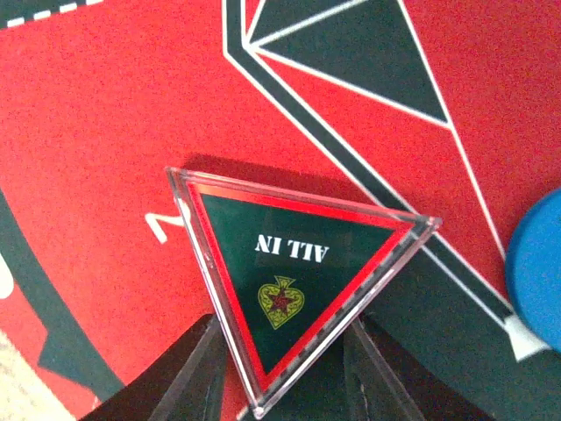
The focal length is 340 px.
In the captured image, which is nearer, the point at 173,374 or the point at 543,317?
the point at 173,374

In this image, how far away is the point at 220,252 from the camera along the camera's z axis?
0.089 metres

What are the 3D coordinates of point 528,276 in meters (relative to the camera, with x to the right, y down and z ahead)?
(0.066, 0.018, 0.090)

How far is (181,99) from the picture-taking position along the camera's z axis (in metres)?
0.094

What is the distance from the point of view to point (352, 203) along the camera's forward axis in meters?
0.086

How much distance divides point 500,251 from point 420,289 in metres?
0.024

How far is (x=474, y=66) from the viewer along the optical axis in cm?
9.0

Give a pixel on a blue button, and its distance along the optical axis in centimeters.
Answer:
(536, 263), 8.9 centimeters

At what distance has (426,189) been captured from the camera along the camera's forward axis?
92 millimetres

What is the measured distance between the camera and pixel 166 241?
0.096 m

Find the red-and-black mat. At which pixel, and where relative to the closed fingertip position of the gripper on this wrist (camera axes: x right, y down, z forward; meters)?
(105, 132), offset (-0.050, -0.056, 0.000)

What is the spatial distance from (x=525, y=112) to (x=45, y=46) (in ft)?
0.435

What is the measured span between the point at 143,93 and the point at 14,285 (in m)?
0.068

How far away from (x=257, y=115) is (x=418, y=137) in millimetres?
44

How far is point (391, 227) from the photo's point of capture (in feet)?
0.280

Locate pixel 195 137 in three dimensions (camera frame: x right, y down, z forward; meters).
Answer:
(-0.023, -0.020, 0.094)

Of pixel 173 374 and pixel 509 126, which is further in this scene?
pixel 509 126

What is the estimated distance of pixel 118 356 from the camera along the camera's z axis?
3.91 inches
